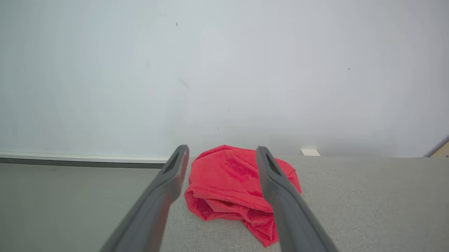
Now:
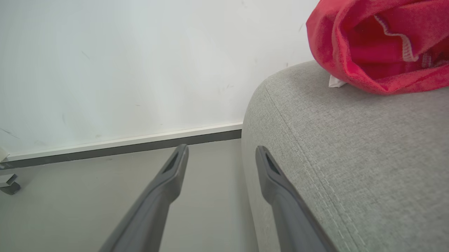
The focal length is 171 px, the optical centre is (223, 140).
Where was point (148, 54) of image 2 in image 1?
[132, 109]
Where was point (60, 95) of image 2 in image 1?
[50, 119]
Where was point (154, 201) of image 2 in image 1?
on the gripper
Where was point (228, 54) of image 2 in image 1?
[195, 121]
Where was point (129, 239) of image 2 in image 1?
on the gripper
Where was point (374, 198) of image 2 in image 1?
out of view
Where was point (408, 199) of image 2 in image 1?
out of view
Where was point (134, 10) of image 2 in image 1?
[126, 81]
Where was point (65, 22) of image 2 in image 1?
[66, 74]
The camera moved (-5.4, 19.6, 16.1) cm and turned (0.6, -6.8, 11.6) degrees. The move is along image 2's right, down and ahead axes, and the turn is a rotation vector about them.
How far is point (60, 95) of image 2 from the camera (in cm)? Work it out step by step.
Match in image 1: (50, 119)
Lens distortion: too large to triangulate
Estimated depth ≈ 52.2 cm
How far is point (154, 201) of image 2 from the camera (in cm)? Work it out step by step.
Match in image 1: it moves with the camera, so can't triangulate
Estimated depth ≈ 7.1 cm
